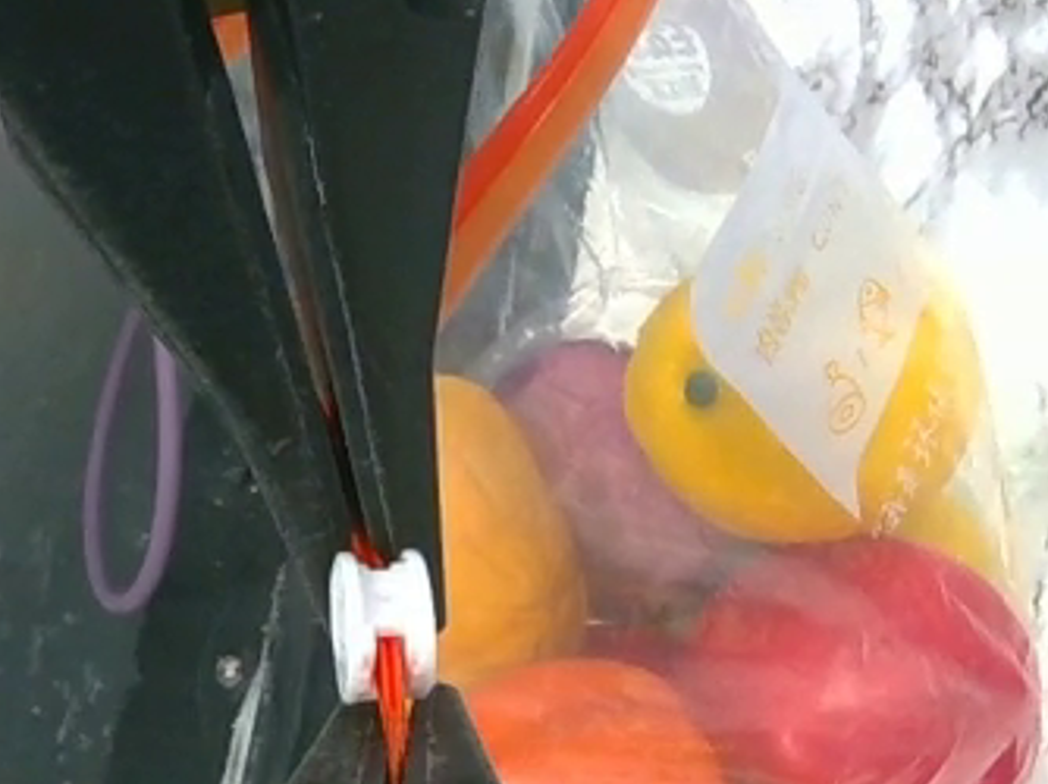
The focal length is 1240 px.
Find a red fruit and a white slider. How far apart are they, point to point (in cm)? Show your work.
Red fruit: pixel (861, 675), depth ≈ 24.1 cm
White slider: pixel (371, 603), depth ≈ 13.2 cm
Difference across the image ≈ 9.0 cm
Depth difference = 24.1 - 13.2 = 10.9 cm
Total distance = √(difference across the image² + depth difference²) = √(9.0² + 10.9²) = 14.1 cm
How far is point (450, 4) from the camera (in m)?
0.098
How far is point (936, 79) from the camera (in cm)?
40.9
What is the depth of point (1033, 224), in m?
0.383
